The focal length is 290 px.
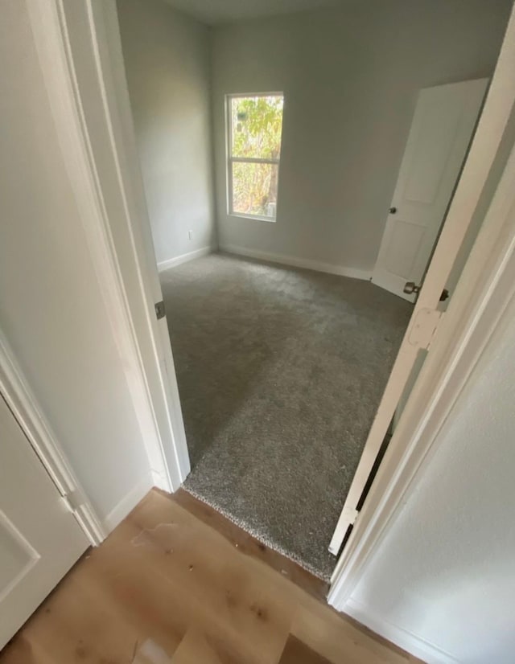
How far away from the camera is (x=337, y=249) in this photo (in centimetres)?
376

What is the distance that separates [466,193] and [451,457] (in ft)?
1.61

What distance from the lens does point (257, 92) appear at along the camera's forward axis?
3420 millimetres

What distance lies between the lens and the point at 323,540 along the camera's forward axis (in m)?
1.23

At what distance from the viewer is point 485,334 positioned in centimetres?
46

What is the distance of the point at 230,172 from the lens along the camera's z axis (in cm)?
412

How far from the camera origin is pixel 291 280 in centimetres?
368

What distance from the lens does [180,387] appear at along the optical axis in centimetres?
199

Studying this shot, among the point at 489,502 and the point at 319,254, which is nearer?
the point at 489,502

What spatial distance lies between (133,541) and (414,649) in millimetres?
1081

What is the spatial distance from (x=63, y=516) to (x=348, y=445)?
1.32 meters

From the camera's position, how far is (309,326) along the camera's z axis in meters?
2.70

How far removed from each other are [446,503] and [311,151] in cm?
374

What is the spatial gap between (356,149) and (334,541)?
3.57m

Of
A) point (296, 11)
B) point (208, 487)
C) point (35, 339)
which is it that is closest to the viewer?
point (35, 339)

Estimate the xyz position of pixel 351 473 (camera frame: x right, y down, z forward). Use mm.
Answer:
(475, 719, 1479)

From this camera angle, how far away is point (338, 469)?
4.91 feet

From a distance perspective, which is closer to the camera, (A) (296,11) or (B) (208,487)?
(B) (208,487)

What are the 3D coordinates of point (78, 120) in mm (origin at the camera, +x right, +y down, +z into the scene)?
(-384, -455, 627)

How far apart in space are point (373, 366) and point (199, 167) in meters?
3.45

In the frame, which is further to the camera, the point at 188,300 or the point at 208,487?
the point at 188,300

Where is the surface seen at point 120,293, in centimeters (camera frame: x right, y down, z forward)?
(-40, -11, 85)

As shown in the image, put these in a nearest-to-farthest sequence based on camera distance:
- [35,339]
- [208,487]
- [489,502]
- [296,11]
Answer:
[489,502] < [35,339] < [208,487] < [296,11]
